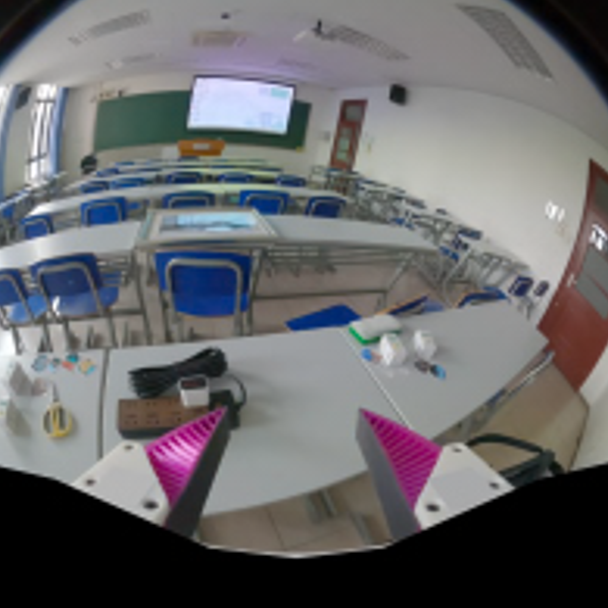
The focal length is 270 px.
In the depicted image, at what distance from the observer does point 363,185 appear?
4.29m

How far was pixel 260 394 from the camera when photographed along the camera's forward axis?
0.52 m

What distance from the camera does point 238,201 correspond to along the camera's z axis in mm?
1948

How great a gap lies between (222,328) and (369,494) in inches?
53.72

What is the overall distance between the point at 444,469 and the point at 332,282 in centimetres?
261.2

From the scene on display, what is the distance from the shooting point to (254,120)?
5.52 metres

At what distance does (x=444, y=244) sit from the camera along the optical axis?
130.84 inches

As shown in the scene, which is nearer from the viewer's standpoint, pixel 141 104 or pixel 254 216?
pixel 254 216

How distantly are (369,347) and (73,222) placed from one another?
249.5 cm

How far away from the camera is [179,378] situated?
46.0cm

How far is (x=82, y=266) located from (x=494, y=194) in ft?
14.16

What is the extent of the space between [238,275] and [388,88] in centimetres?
576.5

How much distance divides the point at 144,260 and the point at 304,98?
6148mm

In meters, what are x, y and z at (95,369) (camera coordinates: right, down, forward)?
(-0.455, 0.140, 0.450)

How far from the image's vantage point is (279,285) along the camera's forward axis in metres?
2.40

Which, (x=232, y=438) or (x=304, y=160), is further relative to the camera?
(x=304, y=160)

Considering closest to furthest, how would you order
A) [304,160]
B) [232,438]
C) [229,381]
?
1. [232,438]
2. [229,381]
3. [304,160]

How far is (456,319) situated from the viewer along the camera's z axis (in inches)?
37.32

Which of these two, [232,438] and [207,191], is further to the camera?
[207,191]

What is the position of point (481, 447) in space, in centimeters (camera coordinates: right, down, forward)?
(113.5, 89.4, 125.7)

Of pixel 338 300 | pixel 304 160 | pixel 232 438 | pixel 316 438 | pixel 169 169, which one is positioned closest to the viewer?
pixel 232 438

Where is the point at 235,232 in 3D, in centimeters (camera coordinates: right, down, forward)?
(-30.2, -32.0, 115.8)

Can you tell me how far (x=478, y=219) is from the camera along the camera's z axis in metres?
3.20
